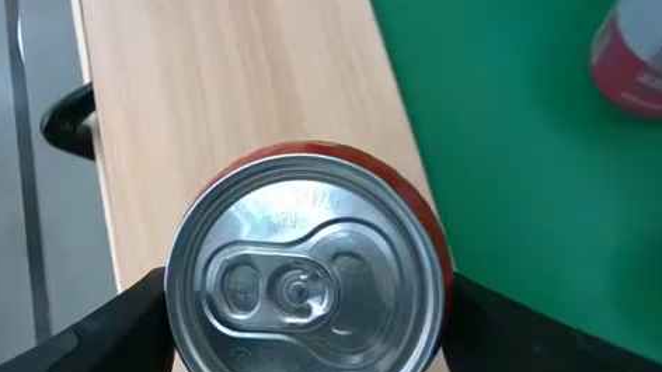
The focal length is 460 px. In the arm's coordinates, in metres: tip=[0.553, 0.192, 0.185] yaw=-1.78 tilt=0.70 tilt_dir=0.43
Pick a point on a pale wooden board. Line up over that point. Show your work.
Pale wooden board: at (220, 80)
Where the gripper would land: (308, 289)
Error right in the picture ≈ -0.102 m
Error up in the picture ≈ 0.132 m
Picture right, in the arm's axes = (cos(yaw), sin(yaw)) = (cos(-1.78), sin(-1.78)) = (-0.208, -0.978)
Picture up, in the arm's axes = (-sin(yaw), cos(yaw)) = (0.978, -0.208)
Move = error right × picture right + error up × picture up = -0.102 × (-0.208, -0.978) + 0.132 × (0.978, -0.208) = (0.150, 0.072) m
New position = tip + move = (0.553, 0.192) + (0.150, 0.072) = (0.703, 0.264) m
Length of the move = √(0.150² + 0.072²) = 0.166 m
Already lined up (within 0.02 m)? 0.166 ≥ 0.02, so no
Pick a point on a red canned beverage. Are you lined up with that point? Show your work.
Red canned beverage: at (303, 291)
Where the gripper would land: (308, 289)
Error right in the picture ≈ 0.008 m
Error up in the picture ≈ -0.001 m
Picture right, in the arm's axes = (cos(yaw), sin(yaw)) = (cos(-1.78), sin(-1.78)) = (-0.208, -0.978)
Picture up, in the arm's axes = (-sin(yaw), cos(yaw)) = (0.978, -0.208)
Move = error right × picture right + error up × picture up = 0.008 × (-0.208, -0.978) + (-0.001) × (0.978, -0.208) = (-0.003, -0.008) m
New position = tip + move = (0.553, 0.192) + (-0.003, -0.008) = (0.550, 0.184) m
Length of the move = √((-0.003)² + (-0.008)²) = 0.009 m
Lined up (within 0.02 m)? 0.009 < 0.02, so yes
